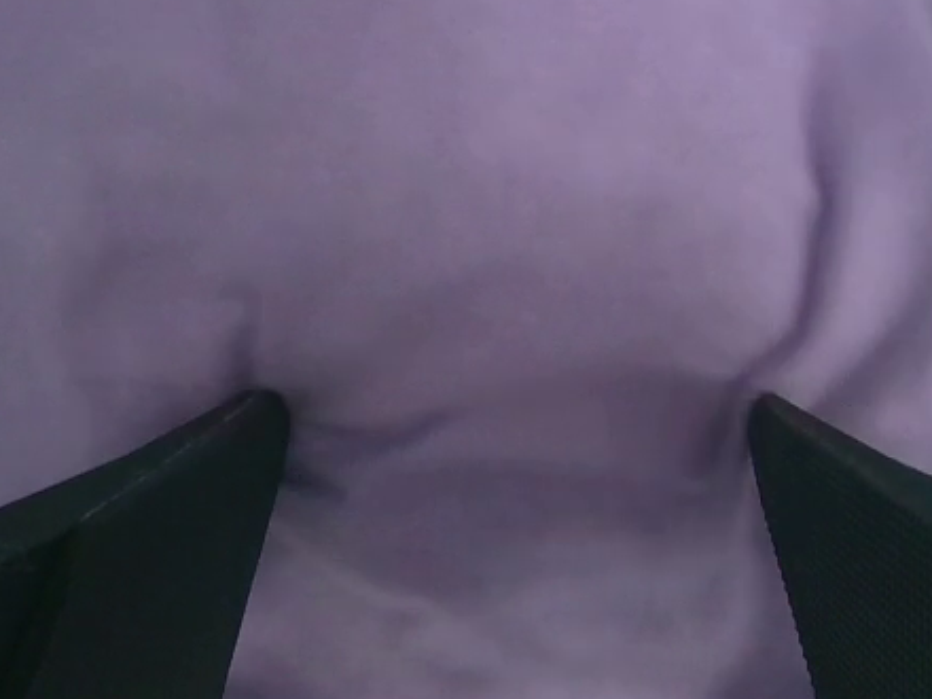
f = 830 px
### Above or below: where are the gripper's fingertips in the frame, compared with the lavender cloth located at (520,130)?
below

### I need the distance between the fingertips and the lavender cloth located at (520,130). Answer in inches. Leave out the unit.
2

